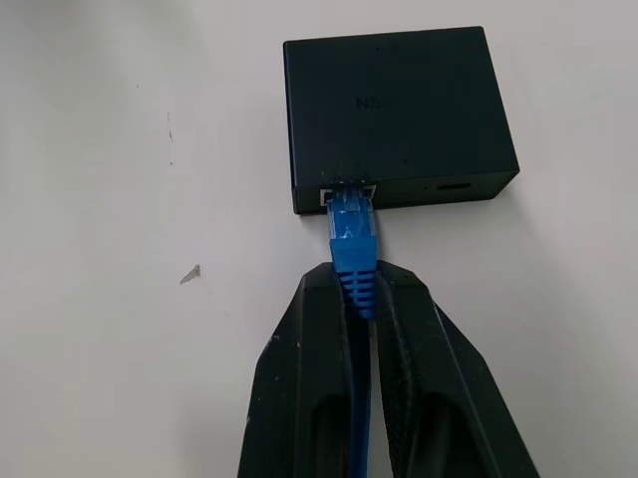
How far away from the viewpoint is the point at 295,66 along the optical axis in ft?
0.32

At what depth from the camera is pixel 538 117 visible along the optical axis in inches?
4.70

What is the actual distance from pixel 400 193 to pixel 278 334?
48mm

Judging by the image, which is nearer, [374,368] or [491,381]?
[491,381]

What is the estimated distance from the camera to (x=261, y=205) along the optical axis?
0.379ft

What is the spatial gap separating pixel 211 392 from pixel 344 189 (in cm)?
6.2

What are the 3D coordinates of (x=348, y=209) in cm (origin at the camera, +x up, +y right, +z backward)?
(0.7, 0.8, -9.4)

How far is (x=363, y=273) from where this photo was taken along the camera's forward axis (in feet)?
0.30

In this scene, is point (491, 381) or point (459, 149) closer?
point (491, 381)

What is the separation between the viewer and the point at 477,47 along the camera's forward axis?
9.8cm

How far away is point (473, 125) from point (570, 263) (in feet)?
0.16

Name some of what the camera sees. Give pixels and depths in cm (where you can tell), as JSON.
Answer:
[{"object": "small black box", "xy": [399, 111], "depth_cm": 9.4}, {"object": "blue Ethernet cable", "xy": [354, 234]}]

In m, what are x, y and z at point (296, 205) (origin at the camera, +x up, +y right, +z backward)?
(0.008, -0.004, -0.100)

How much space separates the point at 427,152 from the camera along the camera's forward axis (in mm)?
91

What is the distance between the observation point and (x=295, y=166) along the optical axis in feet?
0.30

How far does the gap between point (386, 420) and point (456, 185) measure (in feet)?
0.19

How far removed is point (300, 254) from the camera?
11.1 centimetres
